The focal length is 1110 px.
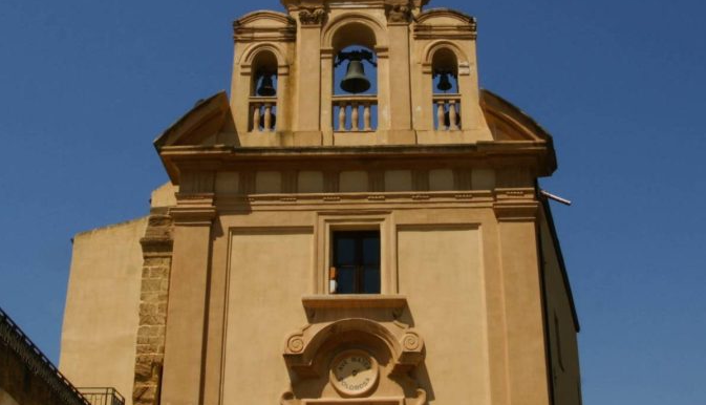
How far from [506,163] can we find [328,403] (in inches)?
214

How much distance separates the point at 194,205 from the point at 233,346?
2746 mm

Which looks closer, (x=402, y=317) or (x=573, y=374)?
(x=402, y=317)

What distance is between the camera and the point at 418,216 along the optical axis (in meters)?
20.1

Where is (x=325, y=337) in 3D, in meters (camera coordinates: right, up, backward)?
(-0.47, -2.31, -19.11)

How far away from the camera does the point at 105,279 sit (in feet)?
86.3

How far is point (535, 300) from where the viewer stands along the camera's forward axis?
63.7 ft

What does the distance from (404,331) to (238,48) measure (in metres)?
6.72

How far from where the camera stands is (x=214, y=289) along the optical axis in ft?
64.9

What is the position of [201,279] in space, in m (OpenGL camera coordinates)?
(-2.68, -1.37, -19.77)

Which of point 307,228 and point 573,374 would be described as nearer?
point 307,228

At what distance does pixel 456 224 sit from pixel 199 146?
4.90m

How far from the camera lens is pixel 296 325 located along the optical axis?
1938cm

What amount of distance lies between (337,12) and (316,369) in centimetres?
732

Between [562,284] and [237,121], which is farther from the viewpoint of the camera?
[562,284]

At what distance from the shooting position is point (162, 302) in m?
20.8

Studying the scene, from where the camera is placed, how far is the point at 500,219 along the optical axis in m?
20.0

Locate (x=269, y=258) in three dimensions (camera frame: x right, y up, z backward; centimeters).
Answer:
(-150, -100, -1995)

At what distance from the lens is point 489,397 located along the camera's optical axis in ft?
61.4

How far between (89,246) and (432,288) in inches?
412

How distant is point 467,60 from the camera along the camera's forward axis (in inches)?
848
